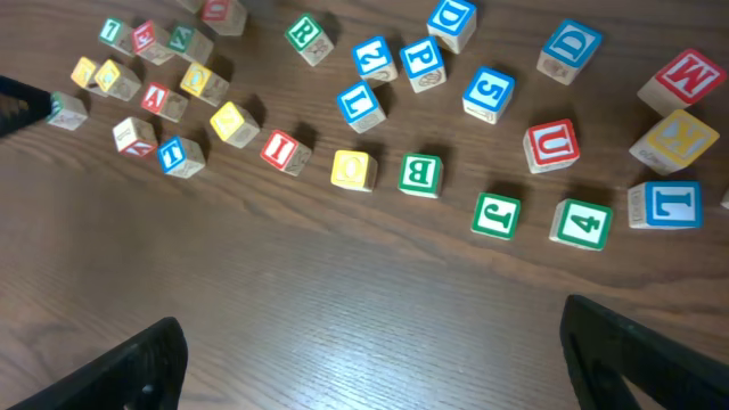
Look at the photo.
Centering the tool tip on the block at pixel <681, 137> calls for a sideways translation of 21 cm right.
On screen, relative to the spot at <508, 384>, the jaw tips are higher.
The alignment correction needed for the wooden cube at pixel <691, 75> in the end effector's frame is 22 cm right and 5 cm up.
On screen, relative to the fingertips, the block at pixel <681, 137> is higher.
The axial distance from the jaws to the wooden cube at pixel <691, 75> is 19 cm.
